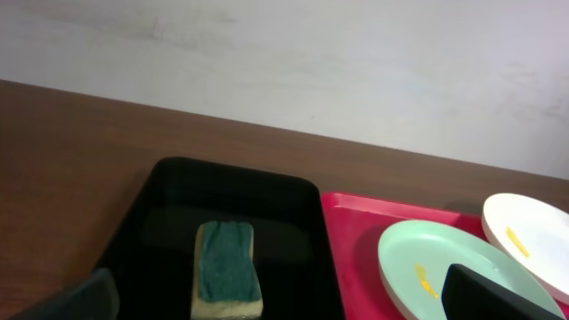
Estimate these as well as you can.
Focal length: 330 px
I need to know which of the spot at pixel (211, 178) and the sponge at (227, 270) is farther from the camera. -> the spot at pixel (211, 178)
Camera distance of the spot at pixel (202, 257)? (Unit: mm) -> 281 millimeters
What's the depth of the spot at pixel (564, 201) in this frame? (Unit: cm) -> 64.2 centimeters
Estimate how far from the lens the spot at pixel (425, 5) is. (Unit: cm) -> 55.3 centimeters
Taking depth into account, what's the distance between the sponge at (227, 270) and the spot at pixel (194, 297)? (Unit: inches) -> 1.4 inches
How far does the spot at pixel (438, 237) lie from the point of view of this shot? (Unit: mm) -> 412 millimeters
